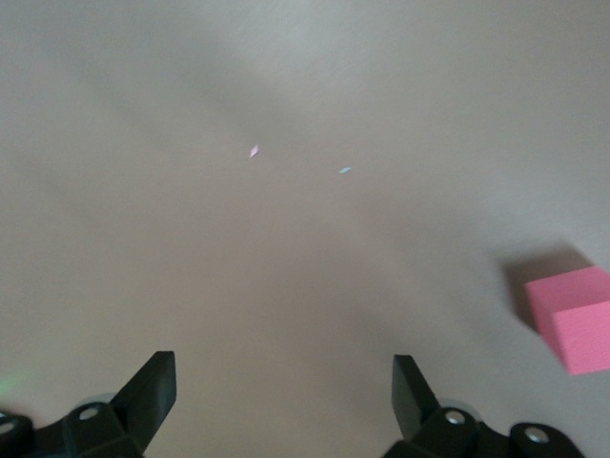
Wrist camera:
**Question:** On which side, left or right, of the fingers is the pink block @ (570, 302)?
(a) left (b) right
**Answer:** (b)

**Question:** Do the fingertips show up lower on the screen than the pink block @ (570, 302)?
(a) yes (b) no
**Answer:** (a)

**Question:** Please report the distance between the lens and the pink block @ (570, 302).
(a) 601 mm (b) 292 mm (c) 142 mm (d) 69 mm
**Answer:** (b)

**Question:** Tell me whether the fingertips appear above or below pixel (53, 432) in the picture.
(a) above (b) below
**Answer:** (a)

